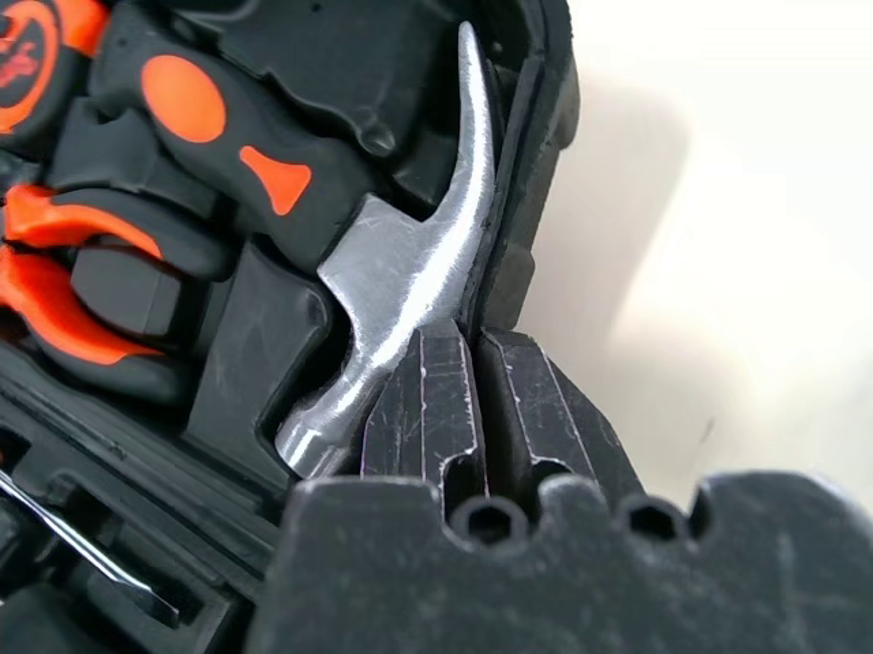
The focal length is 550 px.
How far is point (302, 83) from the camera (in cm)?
11.6
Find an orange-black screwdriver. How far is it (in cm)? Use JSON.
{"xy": [304, 183], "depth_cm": 11.9}
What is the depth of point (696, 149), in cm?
14.0
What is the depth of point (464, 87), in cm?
10.7
